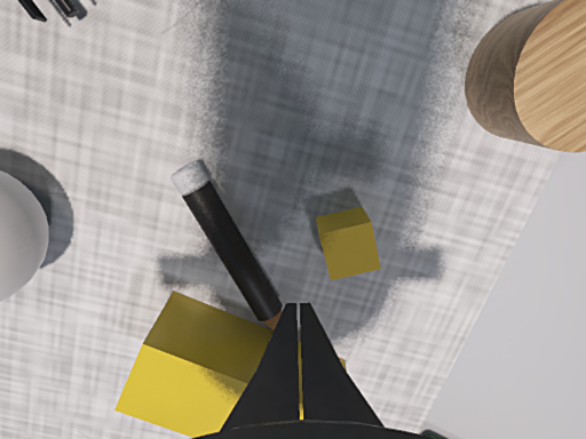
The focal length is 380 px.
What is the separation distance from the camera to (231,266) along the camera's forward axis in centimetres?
16.1

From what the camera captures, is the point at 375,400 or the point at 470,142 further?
the point at 375,400

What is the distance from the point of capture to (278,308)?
17.1cm

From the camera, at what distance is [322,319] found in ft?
0.60

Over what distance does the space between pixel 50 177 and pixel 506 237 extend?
0.661 ft

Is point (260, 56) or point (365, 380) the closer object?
point (260, 56)

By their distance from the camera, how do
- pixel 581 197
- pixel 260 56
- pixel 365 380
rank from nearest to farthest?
pixel 260 56 < pixel 581 197 < pixel 365 380

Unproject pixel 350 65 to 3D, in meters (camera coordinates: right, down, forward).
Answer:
(0.022, -0.060, 0.147)

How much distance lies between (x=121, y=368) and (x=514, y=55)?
8.48 inches

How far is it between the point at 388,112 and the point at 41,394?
0.22 m

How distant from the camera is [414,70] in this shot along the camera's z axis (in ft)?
0.48

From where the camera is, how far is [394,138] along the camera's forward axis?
15.6 centimetres

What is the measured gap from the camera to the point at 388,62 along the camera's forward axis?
14.7cm

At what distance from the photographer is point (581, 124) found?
0.395ft

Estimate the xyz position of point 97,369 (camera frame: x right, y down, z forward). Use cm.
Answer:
(-10.0, 7.7, 19.4)

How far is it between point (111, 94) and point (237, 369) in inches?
4.76

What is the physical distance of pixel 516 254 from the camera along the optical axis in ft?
0.58
